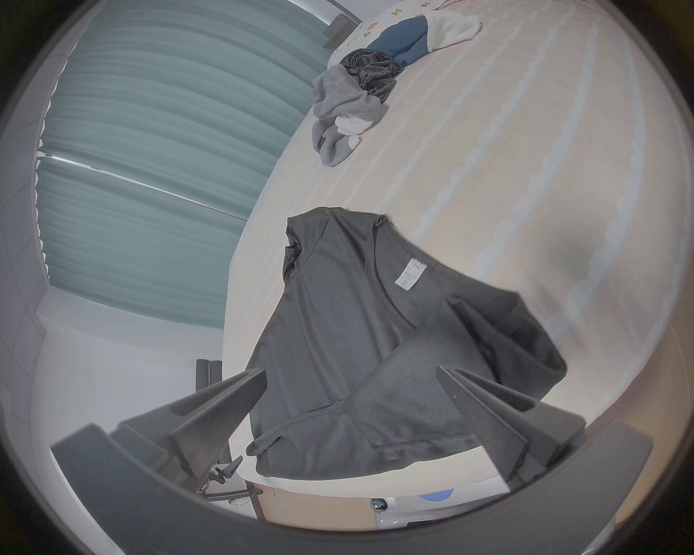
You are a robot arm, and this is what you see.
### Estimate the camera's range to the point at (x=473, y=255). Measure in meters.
About 0.144 m from the camera.

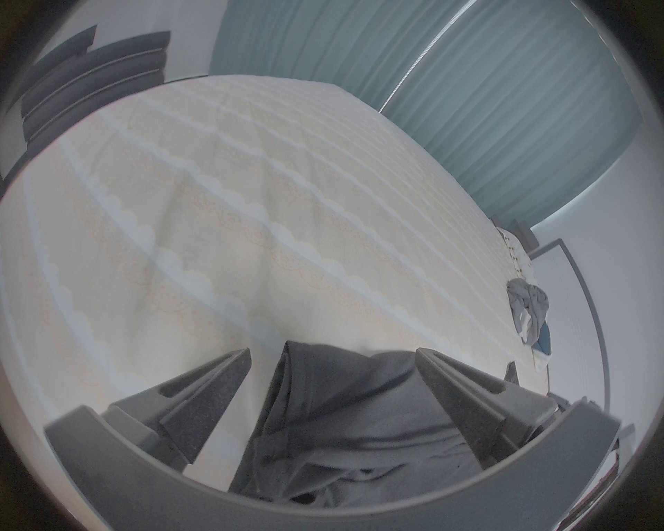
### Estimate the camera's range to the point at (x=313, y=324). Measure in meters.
About 0.132 m from the camera.

